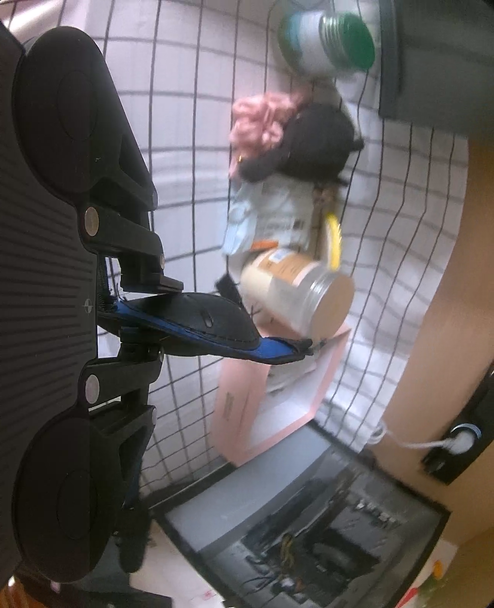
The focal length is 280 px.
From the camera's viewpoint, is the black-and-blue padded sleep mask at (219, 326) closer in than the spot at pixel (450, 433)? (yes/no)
Yes
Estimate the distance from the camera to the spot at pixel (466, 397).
Roughly 33.6cm
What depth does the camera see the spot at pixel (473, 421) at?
Roughly 31.2cm
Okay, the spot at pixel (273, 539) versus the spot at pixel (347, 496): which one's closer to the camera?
The spot at pixel (273, 539)
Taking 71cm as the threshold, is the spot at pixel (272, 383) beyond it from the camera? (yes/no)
No
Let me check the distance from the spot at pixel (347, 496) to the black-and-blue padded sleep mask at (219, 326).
Roughly 45.7cm
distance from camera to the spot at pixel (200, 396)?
Roughly 35.0cm
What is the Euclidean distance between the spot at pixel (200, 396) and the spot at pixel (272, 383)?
Roughly 11.2cm
